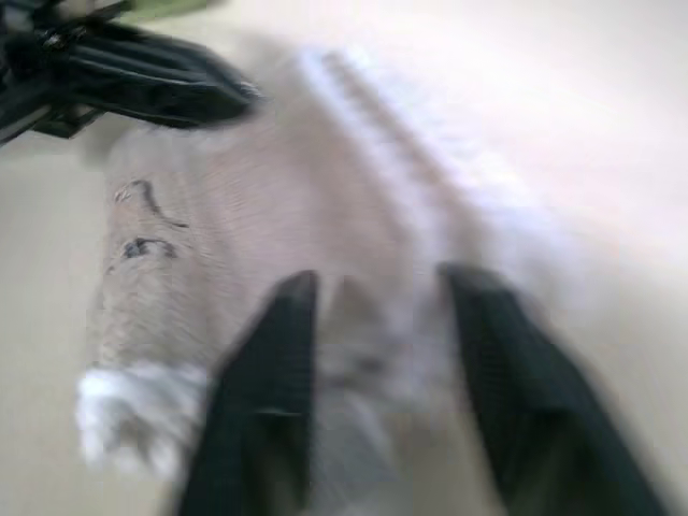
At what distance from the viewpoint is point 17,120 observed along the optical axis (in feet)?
0.48

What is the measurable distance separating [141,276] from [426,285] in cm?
8.0

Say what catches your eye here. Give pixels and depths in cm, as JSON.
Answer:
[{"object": "towel", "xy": [216, 247], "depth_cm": 13.1}]

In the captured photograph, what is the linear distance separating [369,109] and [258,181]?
0.162 ft

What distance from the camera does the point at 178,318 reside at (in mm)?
111

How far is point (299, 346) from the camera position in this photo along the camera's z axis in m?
0.07

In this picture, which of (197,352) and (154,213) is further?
(154,213)

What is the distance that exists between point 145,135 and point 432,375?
0.16 meters

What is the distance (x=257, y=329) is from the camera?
7.5 centimetres

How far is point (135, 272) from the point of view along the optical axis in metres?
0.12

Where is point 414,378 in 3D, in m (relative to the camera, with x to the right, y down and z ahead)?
(0.016, 0.026, 0.092)

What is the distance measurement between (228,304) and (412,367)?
0.05m

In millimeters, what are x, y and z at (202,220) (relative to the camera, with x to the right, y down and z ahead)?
(-44, -12, 138)

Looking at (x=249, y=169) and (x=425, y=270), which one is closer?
(x=425, y=270)

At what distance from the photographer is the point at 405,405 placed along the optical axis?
8.8cm

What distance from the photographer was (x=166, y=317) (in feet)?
0.36

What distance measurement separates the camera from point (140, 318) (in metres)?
0.11

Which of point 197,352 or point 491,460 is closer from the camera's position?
point 491,460
